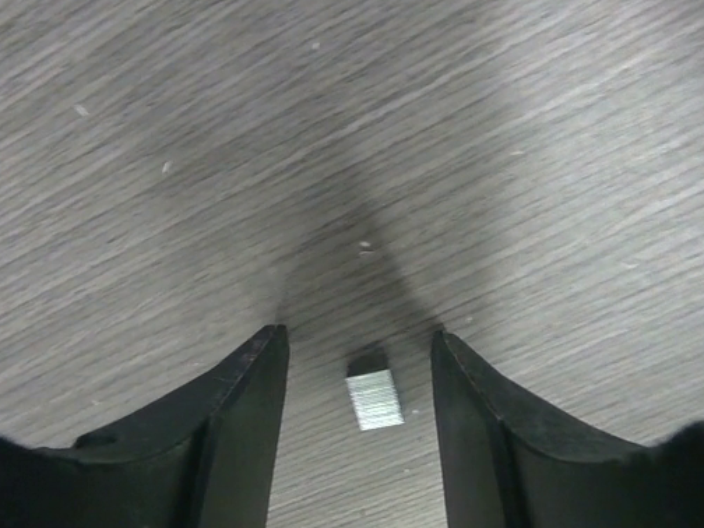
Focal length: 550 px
Question: how much deeper in the frame is the surface at (380, 527) than the surface at (201, 126)
Report lengths in cm. Roughly is fine.
Answer: 4 cm

Question: Let me know the depth of the surface at (88, 407). Report lengths in cm. Roughly is fine.
Answer: 17 cm

Question: Hey, which is nearer the camera, the surface at (308, 108) or the surface at (518, 447)?
Answer: The surface at (518, 447)

Question: What's the camera's distance to the surface at (49, 168) (cm)? Roughly is fine.
Answer: 14 cm

Question: distance camera the surface at (471, 253)
Report lengths in cm. Roughly is fine.
Answer: 14 cm

Question: how far between the surface at (201, 126) and the surface at (471, 253)
Report lengths in cm. Roughly is fine.
Answer: 8 cm

